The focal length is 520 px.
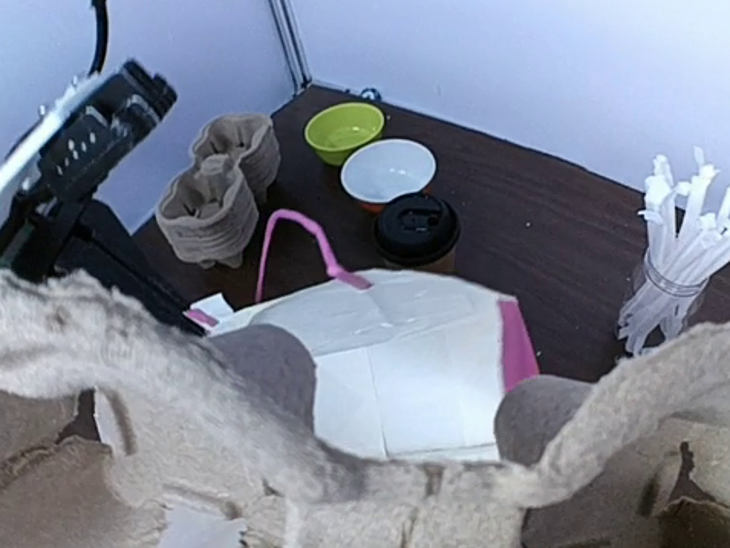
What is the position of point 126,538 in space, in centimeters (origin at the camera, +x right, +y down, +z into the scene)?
(-5.3, 5.7, 9.6)

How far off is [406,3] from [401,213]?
1.207 feet

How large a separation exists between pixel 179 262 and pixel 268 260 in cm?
13.5

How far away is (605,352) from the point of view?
1.598ft

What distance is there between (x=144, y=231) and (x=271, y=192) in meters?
0.21

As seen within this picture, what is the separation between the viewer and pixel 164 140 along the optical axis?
2.626ft

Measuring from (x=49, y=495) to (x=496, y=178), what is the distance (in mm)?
649

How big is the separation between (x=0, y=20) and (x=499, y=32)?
65.2cm

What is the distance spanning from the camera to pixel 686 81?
1.576 feet

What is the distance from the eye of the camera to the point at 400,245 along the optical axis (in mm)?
492

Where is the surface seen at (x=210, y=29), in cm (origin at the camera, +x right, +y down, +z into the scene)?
(-25.8, -40.2, 77.1)

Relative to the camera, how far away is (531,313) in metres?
0.53

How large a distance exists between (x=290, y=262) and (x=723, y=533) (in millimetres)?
585

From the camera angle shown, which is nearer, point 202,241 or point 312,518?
point 312,518

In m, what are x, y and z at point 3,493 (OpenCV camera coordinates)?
(-0.079, 0.046, 0.087)

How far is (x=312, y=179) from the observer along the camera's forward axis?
0.73 metres

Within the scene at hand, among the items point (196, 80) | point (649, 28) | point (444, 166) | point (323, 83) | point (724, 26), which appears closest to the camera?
point (724, 26)

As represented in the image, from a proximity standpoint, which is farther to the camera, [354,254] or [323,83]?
[323,83]

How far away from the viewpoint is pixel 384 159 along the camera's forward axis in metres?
0.67

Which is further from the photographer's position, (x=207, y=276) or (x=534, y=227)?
(x=207, y=276)

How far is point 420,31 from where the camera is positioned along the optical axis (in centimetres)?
69.8

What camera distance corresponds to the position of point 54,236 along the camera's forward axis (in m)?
0.19

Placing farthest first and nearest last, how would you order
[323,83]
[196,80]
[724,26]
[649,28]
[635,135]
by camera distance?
1. [323,83]
2. [196,80]
3. [635,135]
4. [649,28]
5. [724,26]
